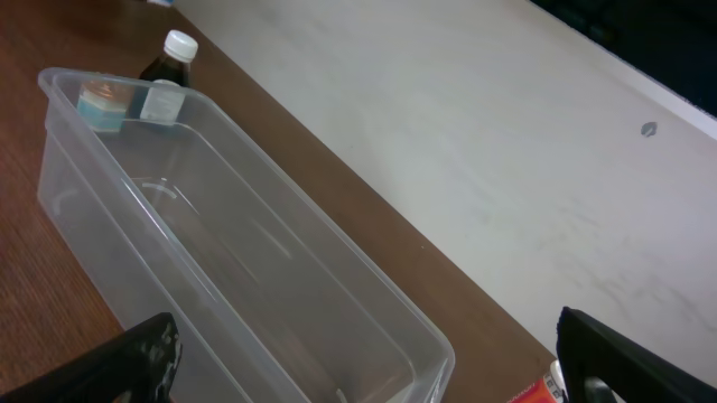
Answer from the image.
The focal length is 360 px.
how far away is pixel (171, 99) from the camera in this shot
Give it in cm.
Approx. 31.5 cm.
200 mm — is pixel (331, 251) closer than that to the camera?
No.
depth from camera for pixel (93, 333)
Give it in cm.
Approx. 22.9 cm.
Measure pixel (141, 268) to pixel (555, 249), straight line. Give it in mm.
Approx. 563 mm.
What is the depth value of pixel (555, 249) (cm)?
Approx. 56.6 cm.
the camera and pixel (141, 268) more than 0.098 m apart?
Yes.
